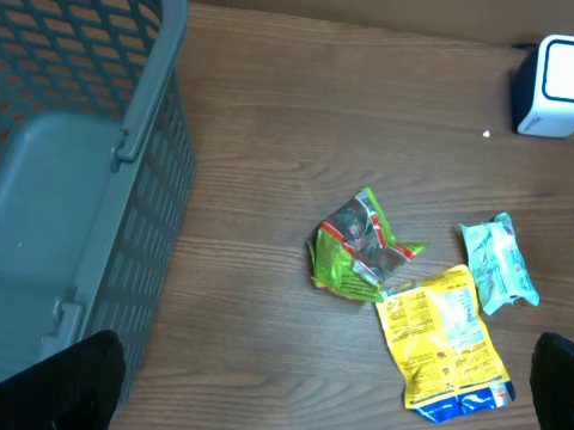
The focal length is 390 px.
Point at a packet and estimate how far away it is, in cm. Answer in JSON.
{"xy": [446, 358], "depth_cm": 47.7}
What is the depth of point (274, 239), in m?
0.518
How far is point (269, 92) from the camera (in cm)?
58.0
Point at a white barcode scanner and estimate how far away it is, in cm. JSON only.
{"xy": [555, 77], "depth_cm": 54.6}
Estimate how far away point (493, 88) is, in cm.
61.8
